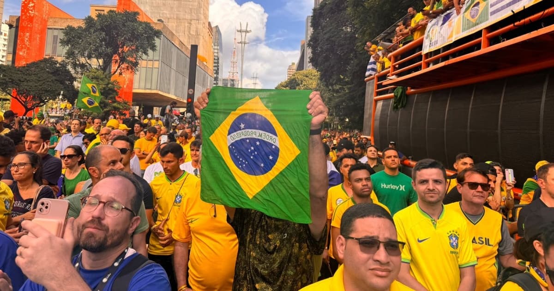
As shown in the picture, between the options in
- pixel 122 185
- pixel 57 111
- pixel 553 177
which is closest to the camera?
pixel 122 185

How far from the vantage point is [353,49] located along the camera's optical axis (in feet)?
112

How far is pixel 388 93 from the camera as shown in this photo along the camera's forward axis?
48.1ft

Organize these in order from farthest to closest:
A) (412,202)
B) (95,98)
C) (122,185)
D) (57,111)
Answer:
(57,111), (95,98), (412,202), (122,185)

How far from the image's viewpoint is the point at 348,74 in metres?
33.0

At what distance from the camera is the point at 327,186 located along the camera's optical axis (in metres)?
2.96

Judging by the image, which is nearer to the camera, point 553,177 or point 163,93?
point 553,177

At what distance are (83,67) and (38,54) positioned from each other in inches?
588

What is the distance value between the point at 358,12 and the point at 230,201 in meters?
24.1

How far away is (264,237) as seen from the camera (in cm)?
296

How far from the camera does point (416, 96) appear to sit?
1158 cm

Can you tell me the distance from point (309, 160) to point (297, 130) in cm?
23

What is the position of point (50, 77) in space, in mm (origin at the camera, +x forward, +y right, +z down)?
(41906, -22997, -6869)

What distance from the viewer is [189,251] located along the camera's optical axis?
415cm

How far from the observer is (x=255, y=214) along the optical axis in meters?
3.11

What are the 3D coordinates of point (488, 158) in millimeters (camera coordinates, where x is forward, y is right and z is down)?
(7582, 3881, 233)

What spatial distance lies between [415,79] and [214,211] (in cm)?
811

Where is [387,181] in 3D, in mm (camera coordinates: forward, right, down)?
(5750, 1541, 505)

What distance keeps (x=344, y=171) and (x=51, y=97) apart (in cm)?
4379

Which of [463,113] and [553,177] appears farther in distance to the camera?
[463,113]

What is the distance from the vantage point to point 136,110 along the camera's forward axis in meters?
71.5

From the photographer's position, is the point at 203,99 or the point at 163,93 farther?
the point at 163,93

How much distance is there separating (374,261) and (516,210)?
442 cm
